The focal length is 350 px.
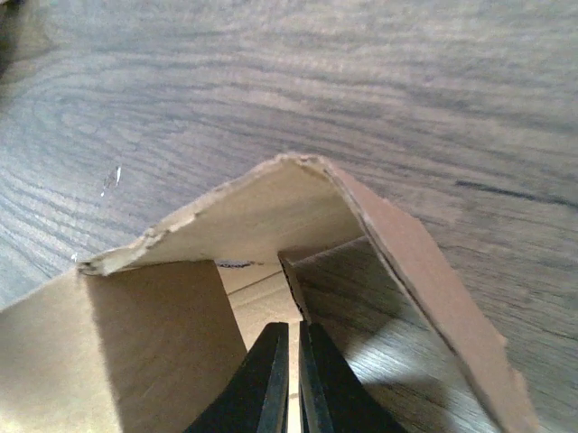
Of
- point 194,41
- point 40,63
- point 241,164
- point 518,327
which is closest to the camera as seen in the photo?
point 518,327

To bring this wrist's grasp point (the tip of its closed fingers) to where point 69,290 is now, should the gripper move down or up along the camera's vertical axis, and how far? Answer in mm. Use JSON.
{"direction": "up", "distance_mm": 19}

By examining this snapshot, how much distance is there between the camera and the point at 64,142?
0.250 m

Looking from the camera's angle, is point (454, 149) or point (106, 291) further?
point (454, 149)

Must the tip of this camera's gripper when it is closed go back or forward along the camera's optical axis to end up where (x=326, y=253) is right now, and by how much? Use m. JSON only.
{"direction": "forward", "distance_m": 0.051}

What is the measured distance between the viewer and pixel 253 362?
70mm

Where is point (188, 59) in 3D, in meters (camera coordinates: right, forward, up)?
(-0.056, 0.199, 0.089)

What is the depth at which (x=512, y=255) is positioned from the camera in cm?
11.5

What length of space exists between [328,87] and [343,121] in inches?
0.71

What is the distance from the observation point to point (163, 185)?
0.196m

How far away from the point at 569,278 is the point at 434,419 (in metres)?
0.063

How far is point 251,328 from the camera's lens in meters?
0.146

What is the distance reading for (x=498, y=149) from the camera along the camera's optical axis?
0.120 m

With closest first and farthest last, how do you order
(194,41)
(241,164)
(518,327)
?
(518,327) → (241,164) → (194,41)

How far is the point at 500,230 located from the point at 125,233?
0.621ft

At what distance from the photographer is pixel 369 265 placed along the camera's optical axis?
137mm

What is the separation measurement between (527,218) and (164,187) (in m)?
0.169

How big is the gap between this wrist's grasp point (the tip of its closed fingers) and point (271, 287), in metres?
0.044

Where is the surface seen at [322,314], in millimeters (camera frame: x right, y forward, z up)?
(14, 143, -40)

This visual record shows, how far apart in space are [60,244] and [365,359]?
21.4cm

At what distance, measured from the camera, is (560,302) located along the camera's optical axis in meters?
0.107

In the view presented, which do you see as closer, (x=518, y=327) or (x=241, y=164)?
(x=518, y=327)

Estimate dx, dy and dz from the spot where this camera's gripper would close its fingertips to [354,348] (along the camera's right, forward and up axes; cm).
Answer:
(2.4, 4.0, -1.7)

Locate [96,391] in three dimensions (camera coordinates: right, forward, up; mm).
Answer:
(-39, 71, -35)

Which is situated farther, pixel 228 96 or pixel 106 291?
pixel 228 96

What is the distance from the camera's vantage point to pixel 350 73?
0.150 meters

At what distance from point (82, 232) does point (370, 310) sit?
0.627ft
